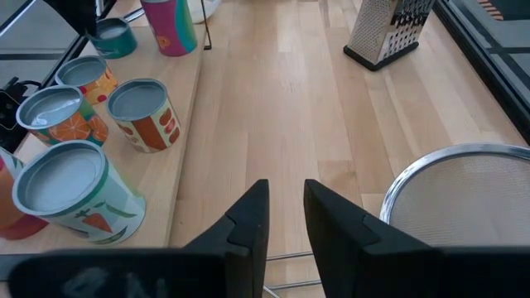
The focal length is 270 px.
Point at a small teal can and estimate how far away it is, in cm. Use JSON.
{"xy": [114, 44], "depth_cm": 40.4}
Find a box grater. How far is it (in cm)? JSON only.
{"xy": [391, 19], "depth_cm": 38.9}
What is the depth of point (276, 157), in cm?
35.5
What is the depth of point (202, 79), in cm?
45.2
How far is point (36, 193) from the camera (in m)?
0.196
